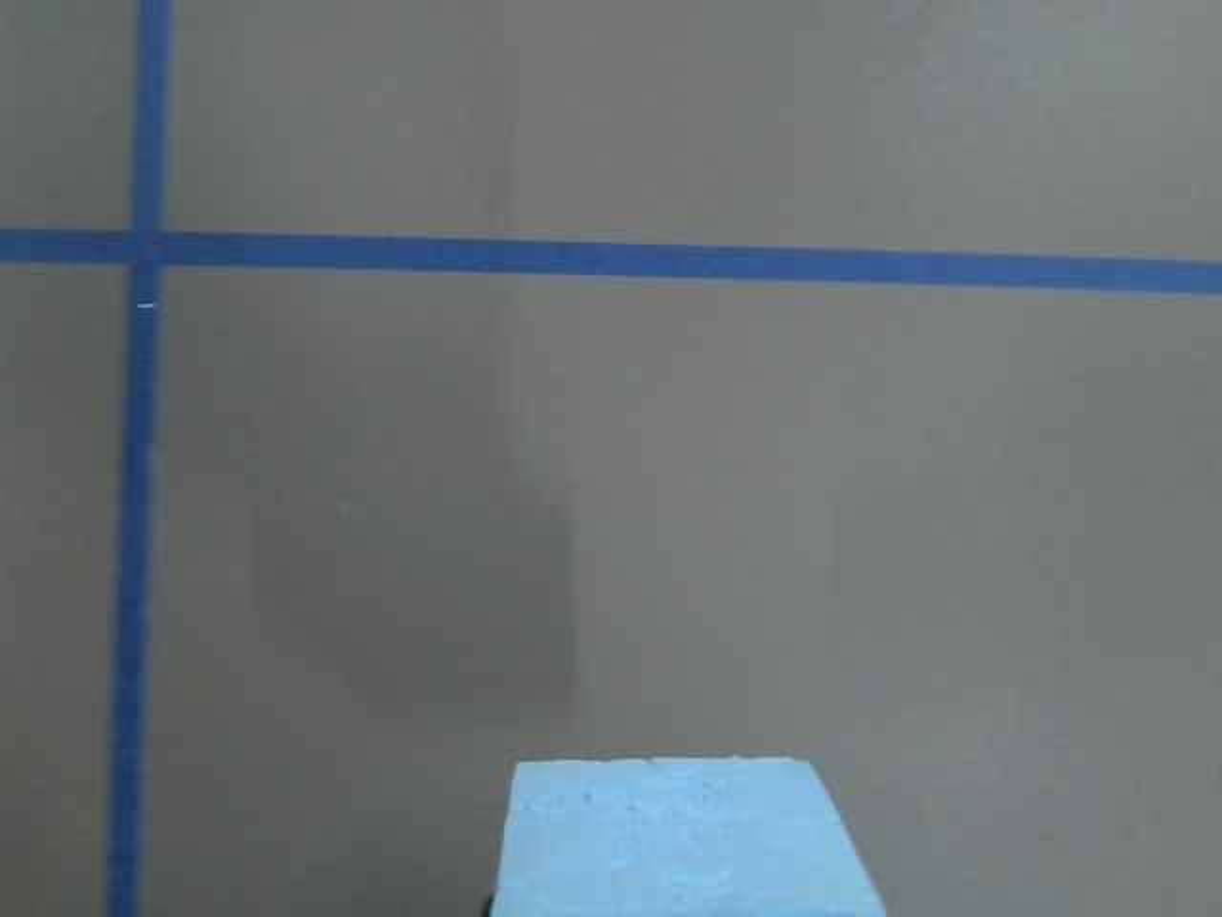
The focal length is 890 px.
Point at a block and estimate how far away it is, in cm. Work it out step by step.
Location: (659, 835)
Edge pixels: (505, 837), (848, 837)
Size in pixels = 848 - 505 = 343 px
Physical size ≈ 5.7 cm
Depth = focal length · physical size / size in pixels = 890 · 5.7 / 343 = 14.8 cm
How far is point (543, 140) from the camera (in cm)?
27.1
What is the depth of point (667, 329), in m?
0.273
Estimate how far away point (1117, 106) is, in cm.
27.4
